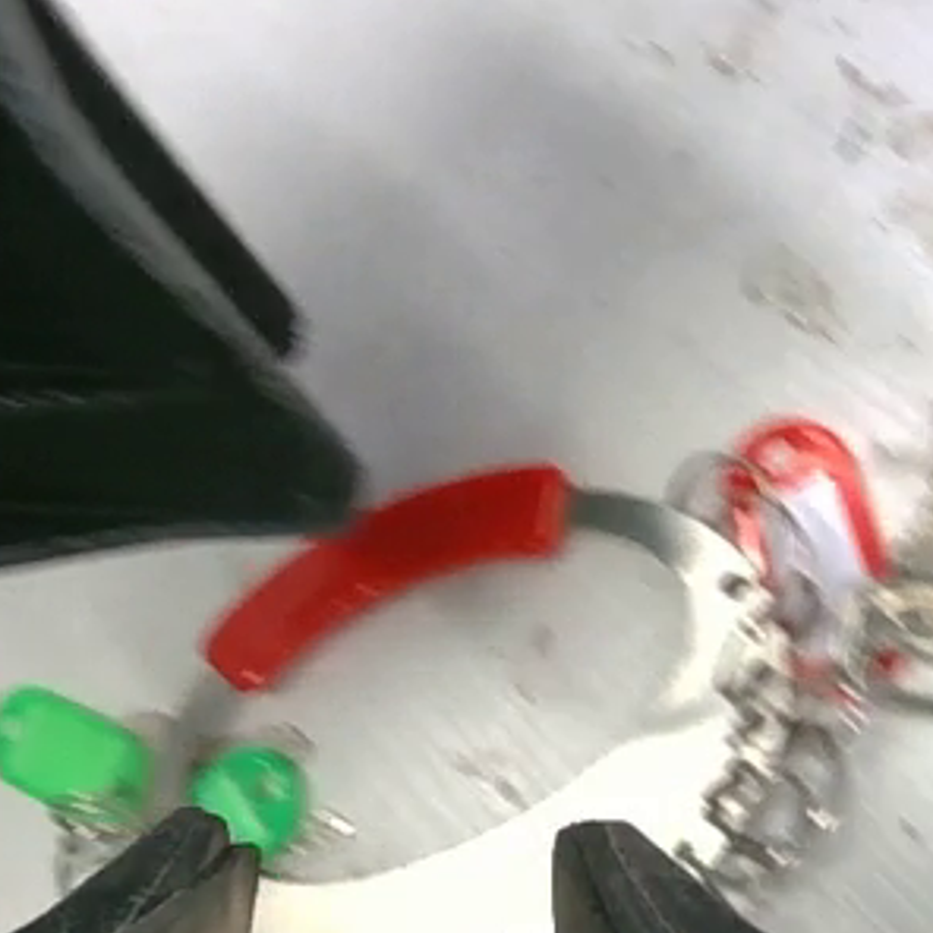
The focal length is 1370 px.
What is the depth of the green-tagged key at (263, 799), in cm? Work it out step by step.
Physical size ≈ 2.3 cm
Edge pixels: (217, 756), (298, 831)
Size in pixels = √((298 - 217)² + (831 - 756)²) = 110 px
Depth = focal length · physical size / size in pixels = 1370 · 2.3 / 110 = 28.6 cm
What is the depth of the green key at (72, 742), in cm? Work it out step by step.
Physical size ≈ 2.3 cm
Edge pixels: (44, 804), (88, 710)
Size in pixels = √((88 - 44)² + (804 - 710)²) = 104 px
Depth = focal length · physical size / size in pixels = 1370 · 2.3 / 104 = 30.3 cm
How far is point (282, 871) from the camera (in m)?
0.270
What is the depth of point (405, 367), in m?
0.271
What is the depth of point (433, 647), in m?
0.260
